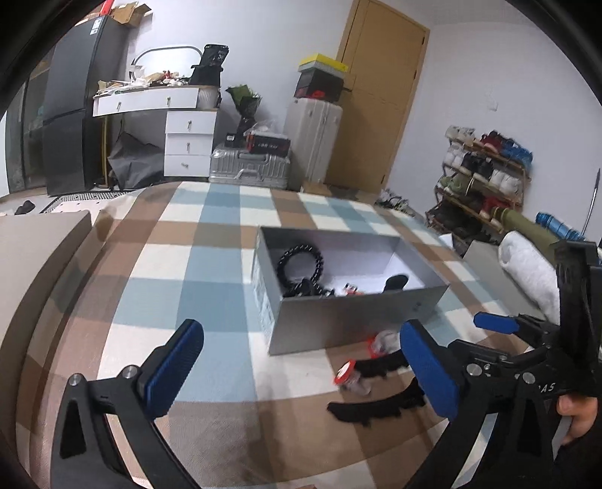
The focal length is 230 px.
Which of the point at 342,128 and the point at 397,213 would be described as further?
the point at 342,128

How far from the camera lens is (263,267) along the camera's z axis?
182 millimetres

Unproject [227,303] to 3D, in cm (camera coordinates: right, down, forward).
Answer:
(-6.9, 4.4, 20.7)

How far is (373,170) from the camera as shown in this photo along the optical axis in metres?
2.210

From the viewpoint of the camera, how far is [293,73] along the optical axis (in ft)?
4.711

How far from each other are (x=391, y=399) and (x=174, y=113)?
163.7cm

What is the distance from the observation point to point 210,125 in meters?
1.221

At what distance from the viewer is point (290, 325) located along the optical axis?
155mm

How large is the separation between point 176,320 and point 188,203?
244 millimetres

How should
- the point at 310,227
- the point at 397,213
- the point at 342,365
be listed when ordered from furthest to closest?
the point at 397,213, the point at 310,227, the point at 342,365

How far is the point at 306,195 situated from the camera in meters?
0.502

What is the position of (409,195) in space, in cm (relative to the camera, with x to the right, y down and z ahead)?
(104.1, -59.7, 200.9)

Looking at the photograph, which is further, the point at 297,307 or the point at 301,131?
the point at 301,131

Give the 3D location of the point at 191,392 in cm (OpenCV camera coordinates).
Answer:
(-7.7, 9.5, 12.8)

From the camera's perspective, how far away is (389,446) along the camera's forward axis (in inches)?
4.69

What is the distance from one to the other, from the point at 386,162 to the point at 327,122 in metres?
1.103

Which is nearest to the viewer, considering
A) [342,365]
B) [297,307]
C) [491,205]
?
[297,307]

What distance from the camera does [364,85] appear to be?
5.384 ft

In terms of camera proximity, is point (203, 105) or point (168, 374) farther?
point (203, 105)

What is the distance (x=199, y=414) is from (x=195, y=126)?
5.080 ft

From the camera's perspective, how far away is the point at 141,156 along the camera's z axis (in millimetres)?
1284

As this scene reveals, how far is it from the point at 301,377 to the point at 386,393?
7.5 centimetres

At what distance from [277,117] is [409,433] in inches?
79.11
